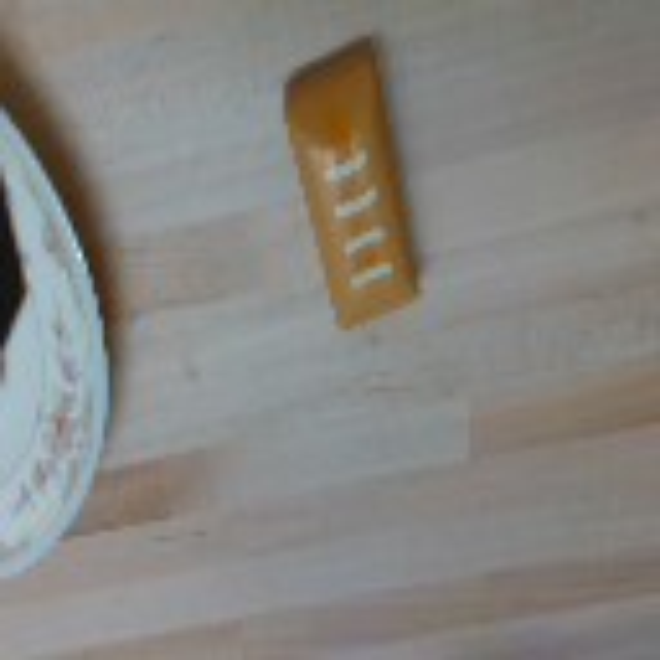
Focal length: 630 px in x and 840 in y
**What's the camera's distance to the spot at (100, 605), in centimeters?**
approximately 41.3cm

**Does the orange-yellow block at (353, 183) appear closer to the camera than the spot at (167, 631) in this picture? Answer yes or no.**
yes

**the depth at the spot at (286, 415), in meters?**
approximately 0.366m

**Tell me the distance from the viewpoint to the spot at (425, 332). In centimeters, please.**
approximately 34.9cm

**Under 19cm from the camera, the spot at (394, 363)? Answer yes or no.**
no

